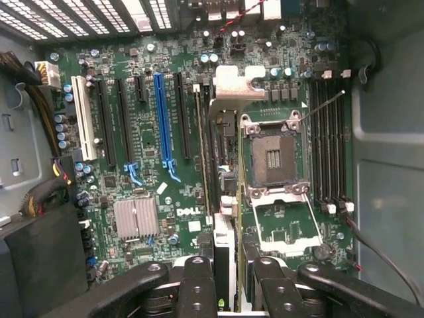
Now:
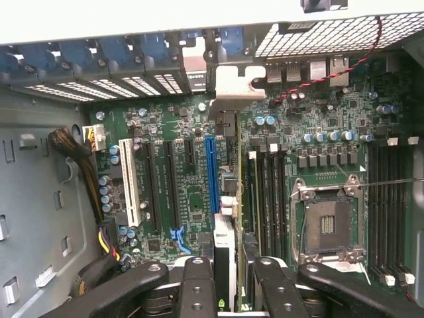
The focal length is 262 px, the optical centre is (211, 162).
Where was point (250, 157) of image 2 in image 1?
[194, 90]
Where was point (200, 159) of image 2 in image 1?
[150, 97]
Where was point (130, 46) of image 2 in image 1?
out of view
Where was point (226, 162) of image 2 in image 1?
[174, 100]
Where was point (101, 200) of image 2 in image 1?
[57, 136]
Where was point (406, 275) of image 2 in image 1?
[346, 203]
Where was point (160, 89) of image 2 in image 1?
[104, 21]
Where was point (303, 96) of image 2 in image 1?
[243, 34]
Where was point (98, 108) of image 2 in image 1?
[52, 49]
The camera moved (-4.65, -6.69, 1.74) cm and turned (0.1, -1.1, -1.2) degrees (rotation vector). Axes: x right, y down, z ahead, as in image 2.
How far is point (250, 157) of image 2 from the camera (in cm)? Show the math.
In image 1: (194, 90)
Lens distortion: small
With the camera's turn undone = (194, 90) rotated by (-0.1, 1.1, 1.2) degrees = (201, 90)
Disparity in y = 90 - 157 = -67 px
Pixels from centre = 90 - 162 = -72 px
Depth = (focal length · move down - pixels from centre · move ahead) / disparity = (262 · (-6.69) - (-72) · 1.74) / (-67) = (-1752.78 - (-125.28)) / (-67) = -1627.5 / (-67) = 24.3 cm
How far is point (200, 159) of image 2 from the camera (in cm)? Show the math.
In image 1: (150, 97)
Lens distortion: small
With the camera's turn undone = (150, 97) rotated by (-0.1, 1.1, 1.2) degrees = (157, 97)
Disparity in y = 97 - 159 = -62 px
Pixels from centre = 97 - 162 = -65 px
Depth = (focal length · move down - pixels from centre · move ahead) / disparity = (262 · (-6.69) - (-65) · 1.74) / (-62) = (-1752.78 - (-113.1)) / (-62) = -1639.68 / (-62) = 26.4 cm
